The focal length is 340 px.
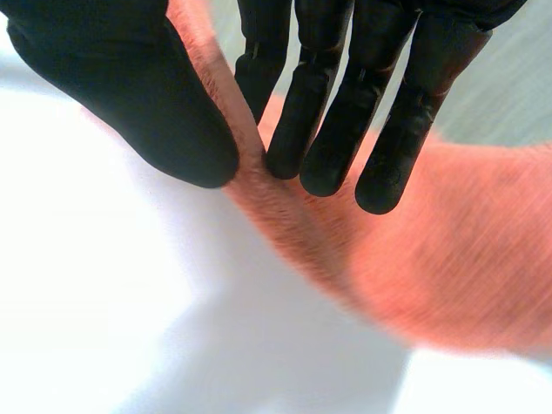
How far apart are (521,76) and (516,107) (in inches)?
1.84

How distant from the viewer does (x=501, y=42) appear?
532mm

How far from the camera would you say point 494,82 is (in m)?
0.55

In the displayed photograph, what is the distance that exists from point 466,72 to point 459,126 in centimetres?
8.7

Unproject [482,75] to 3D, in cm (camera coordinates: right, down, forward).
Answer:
(33.5, -21.3, 55.2)

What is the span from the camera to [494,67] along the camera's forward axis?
542mm

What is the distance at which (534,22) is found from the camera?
1.664 ft

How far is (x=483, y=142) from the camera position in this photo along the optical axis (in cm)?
56.5

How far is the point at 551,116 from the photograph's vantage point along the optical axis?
1.682 feet

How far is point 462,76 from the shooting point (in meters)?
0.57

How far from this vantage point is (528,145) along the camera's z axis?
533mm

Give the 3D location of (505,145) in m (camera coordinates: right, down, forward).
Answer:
(0.368, -0.099, 0.549)

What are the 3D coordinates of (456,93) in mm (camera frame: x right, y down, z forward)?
(305, -191, 576)

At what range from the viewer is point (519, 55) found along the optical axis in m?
0.52
